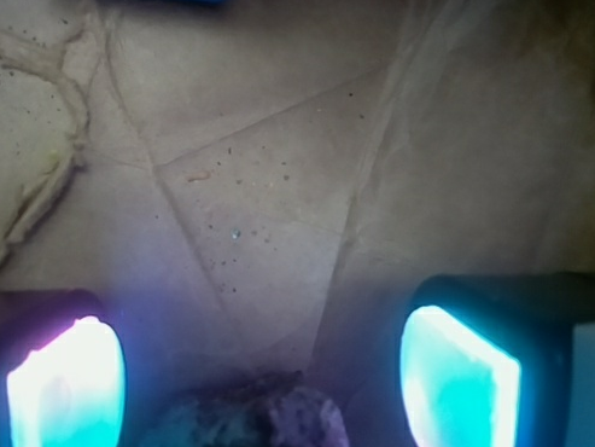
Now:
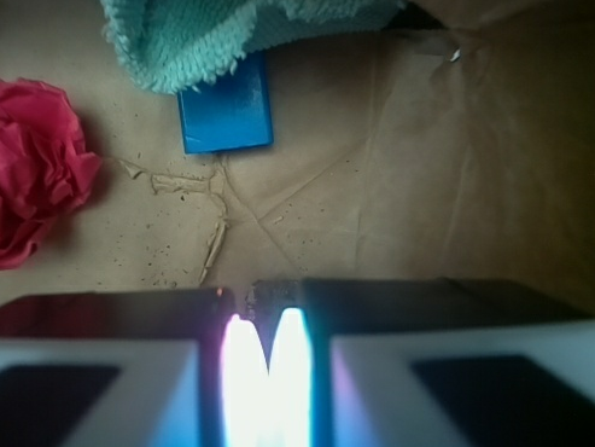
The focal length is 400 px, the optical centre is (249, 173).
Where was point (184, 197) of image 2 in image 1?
[0, 79]
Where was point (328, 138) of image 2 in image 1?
[328, 41]
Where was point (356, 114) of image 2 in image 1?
[384, 13]
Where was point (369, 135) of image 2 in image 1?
[399, 57]
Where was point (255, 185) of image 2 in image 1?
[166, 92]
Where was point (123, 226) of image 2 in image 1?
out of view
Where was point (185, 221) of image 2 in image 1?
out of view
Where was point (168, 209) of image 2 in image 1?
out of view
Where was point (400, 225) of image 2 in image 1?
[422, 230]
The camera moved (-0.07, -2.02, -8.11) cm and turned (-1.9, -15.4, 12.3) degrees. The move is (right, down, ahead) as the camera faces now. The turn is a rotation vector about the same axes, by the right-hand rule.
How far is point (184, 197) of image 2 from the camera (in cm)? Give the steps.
In image 1: (0, 79)
Lens distortion: too large to triangulate
Depth: about 15.6 cm
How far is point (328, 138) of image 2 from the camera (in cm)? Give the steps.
In image 1: (328, 41)
Lens distortion: small
Corrected for the turn = (328, 41) rotated by (1.9, 15.4, -12.3) degrees = (414, -13)
Parallax in y = -13 - 138 = -151 px
Pixels from centre = -13 - 173 = -186 px
Depth = (focal length * move down - pixels from centre * move ahead) / parallax = (400 * (-2.02) - (-186) * (-8.11)) / (-151) = (-808 - 1508.46) / (-151) = -2316.46 / (-151) = 15.3 cm
